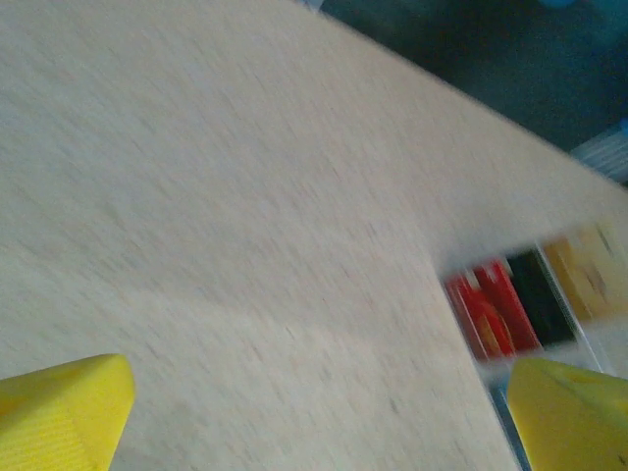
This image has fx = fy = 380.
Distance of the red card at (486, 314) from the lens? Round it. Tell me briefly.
It's 14 in away.
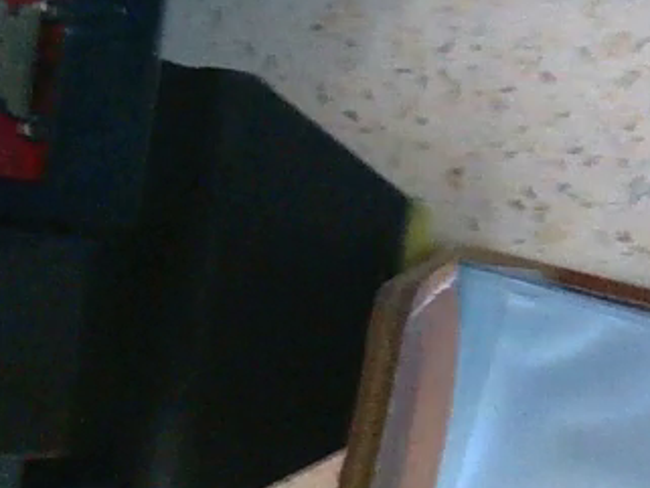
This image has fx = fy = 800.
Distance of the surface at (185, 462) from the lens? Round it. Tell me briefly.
It's 4 in away.
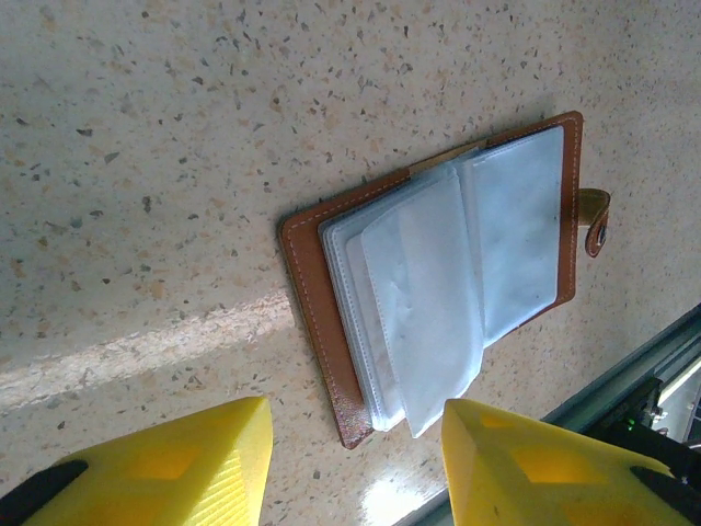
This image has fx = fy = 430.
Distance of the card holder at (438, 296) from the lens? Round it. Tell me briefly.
It's 7 in away.
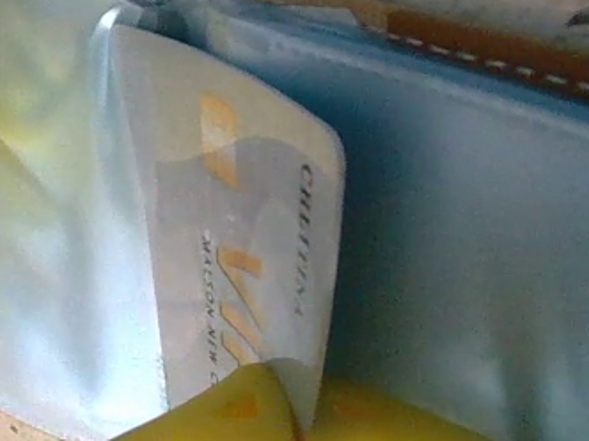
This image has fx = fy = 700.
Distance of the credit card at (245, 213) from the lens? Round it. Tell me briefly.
It's 3 in away.
